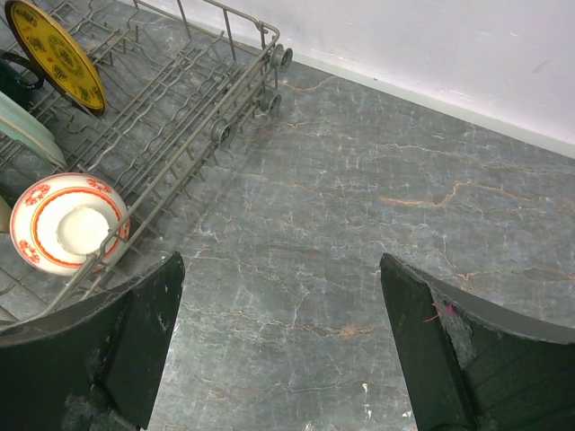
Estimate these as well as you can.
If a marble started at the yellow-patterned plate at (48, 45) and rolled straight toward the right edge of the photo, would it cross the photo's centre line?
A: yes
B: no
A
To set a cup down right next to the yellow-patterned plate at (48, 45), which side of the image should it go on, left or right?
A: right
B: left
B
